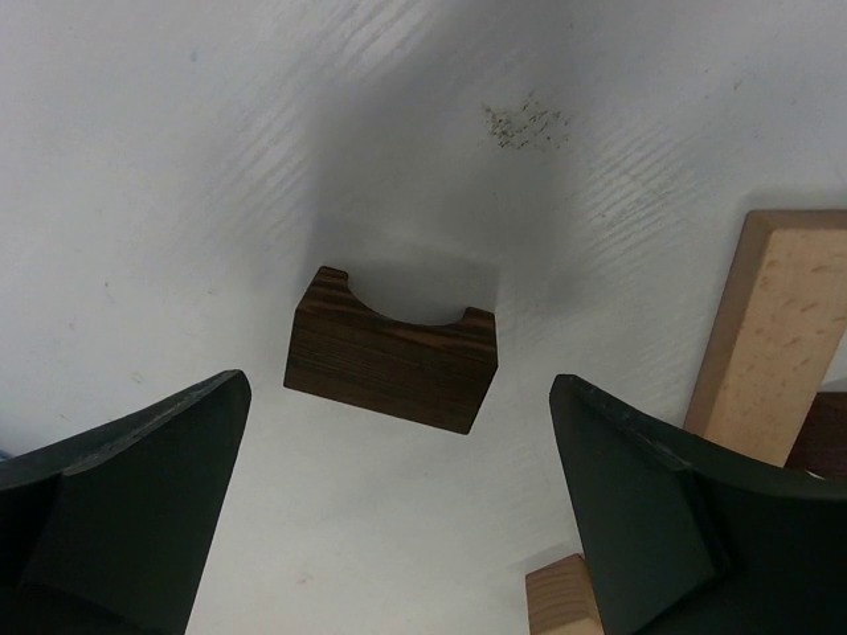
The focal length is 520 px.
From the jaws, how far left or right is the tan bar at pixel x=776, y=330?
Right 11.1 cm.
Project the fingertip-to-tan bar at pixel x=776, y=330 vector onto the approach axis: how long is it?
Approx. 1.3 cm.
